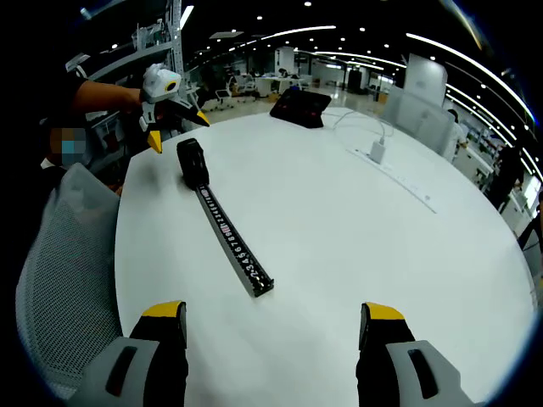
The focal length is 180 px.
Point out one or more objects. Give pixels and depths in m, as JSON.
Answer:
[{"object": "blade", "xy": [233, 242], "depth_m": 0.223}, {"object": "case", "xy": [192, 161], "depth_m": 0.300}]

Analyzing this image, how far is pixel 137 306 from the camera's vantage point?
163mm

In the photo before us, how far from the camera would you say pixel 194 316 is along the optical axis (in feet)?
0.545

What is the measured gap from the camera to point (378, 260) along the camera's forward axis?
21.1 cm

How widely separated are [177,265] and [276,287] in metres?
0.134

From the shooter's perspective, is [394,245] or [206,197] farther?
[206,197]

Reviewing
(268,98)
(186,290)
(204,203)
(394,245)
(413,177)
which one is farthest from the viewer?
(268,98)

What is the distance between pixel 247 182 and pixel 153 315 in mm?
283

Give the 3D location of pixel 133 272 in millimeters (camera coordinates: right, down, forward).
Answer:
(-207, 85, 197)

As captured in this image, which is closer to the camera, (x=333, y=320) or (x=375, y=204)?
(x=333, y=320)

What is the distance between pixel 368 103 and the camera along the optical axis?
3359 mm

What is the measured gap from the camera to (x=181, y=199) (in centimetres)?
30.3

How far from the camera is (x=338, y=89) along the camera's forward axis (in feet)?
13.732

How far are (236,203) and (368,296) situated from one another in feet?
0.776

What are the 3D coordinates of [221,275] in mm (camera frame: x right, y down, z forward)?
(-63, 73, 204)

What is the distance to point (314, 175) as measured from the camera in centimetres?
33.8

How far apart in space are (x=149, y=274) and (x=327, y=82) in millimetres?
6072

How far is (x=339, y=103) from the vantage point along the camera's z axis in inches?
118.51
